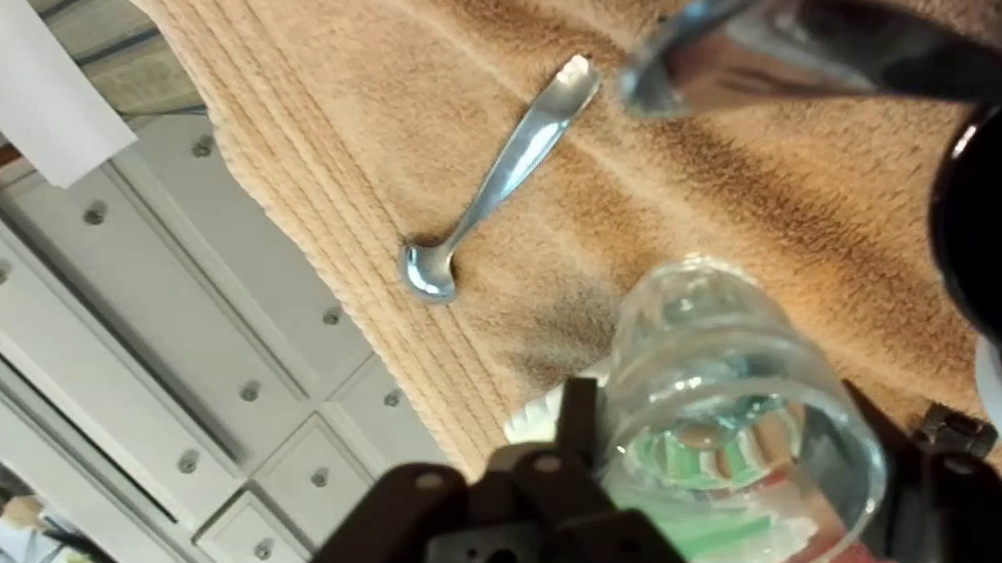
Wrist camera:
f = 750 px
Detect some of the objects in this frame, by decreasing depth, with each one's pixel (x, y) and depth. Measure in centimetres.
white drawer cabinet: [376, 418]; 187.5 cm
white drawer cabinet: [314, 478]; 169.7 cm
white drawer cabinet: [176, 164]; 155.6 cm
white drawer cabinet: [108, 245]; 141.9 cm
silver spoon: [426, 270]; 40.5 cm

